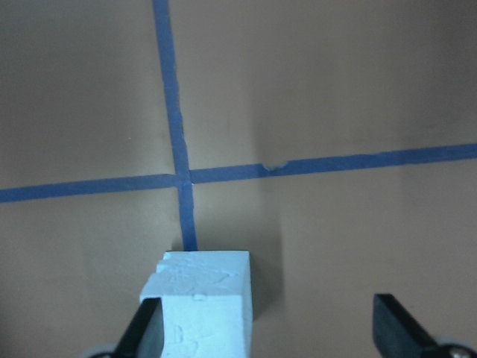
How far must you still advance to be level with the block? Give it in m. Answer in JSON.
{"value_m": 0.04}

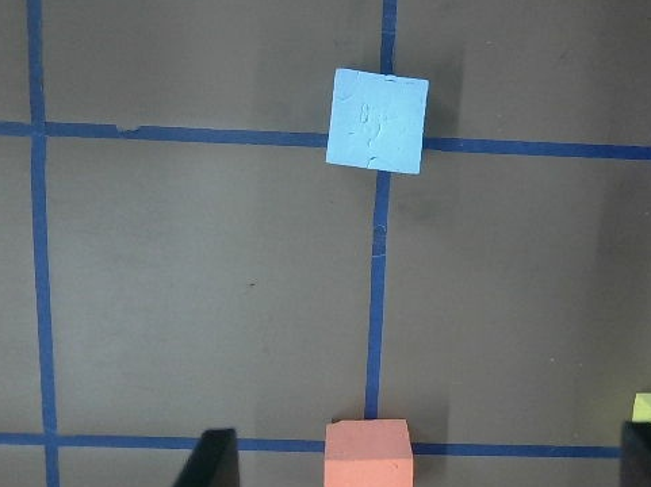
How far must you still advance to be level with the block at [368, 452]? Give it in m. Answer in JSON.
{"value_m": 0.27}

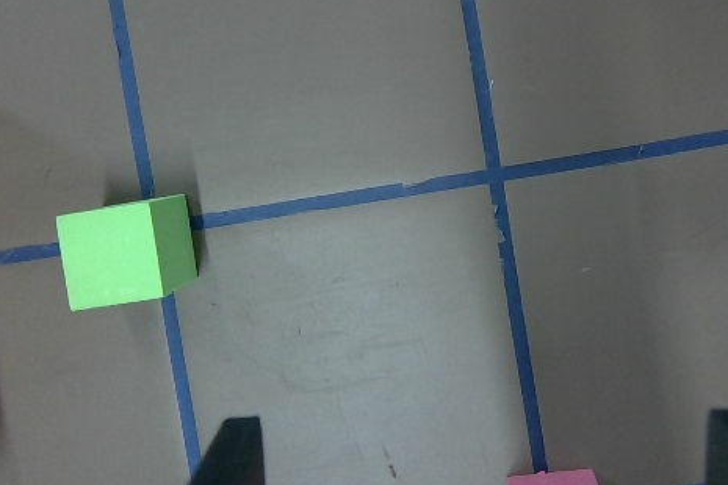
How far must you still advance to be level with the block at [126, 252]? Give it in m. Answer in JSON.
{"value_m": 0.29}

